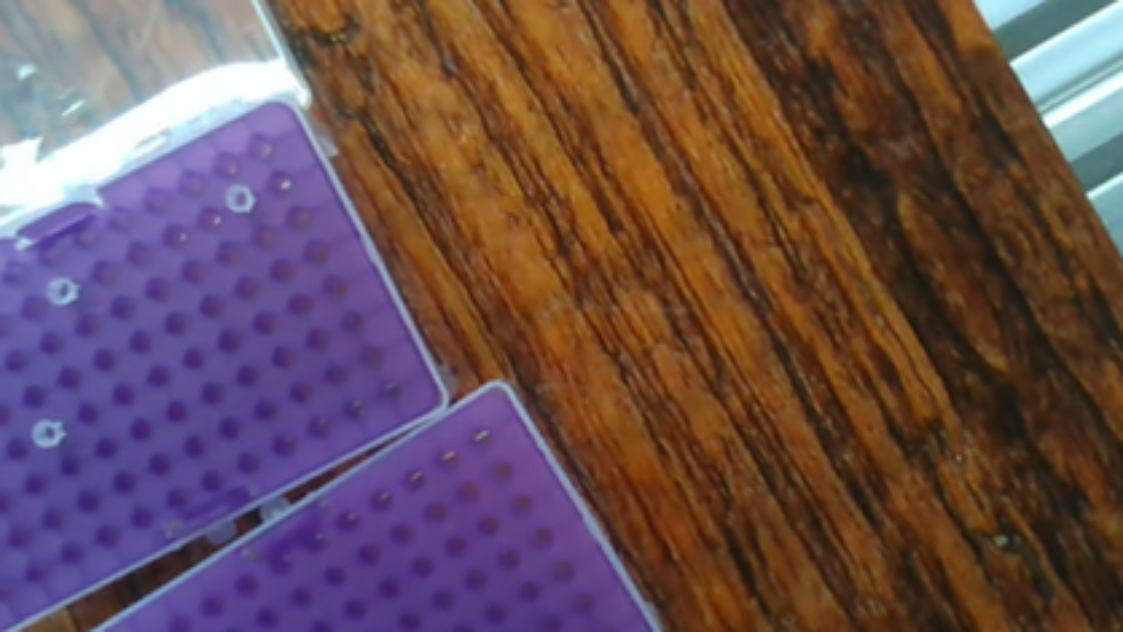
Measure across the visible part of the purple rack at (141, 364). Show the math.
Physical size ~ 7.9 cm
Edges: (52, 213), (213, 527)
Apparent size = sqrt((213 - 52)**2 + (527 - 213)**2) = 353 px
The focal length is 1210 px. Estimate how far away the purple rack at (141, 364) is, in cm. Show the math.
Depth = focal length * physical size / apparent size = 1210 * 7.9 / 353 = 27.1 cm
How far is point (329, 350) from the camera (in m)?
0.28
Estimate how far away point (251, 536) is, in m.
0.27
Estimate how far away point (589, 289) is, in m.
0.32
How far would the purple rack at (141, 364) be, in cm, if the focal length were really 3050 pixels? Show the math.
Depth = focal length * physical size / apparent size = 3050 * 7.9 / 353 = 68.3 cm
